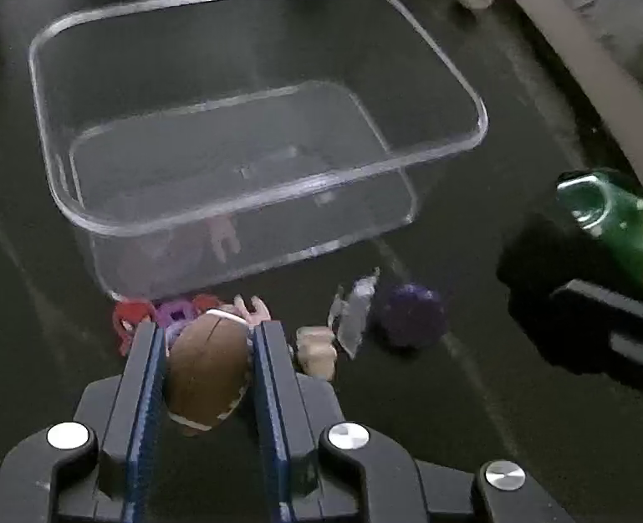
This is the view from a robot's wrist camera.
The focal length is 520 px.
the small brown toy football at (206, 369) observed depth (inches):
4.6
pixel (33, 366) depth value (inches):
9.5
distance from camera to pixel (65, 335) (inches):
10.0
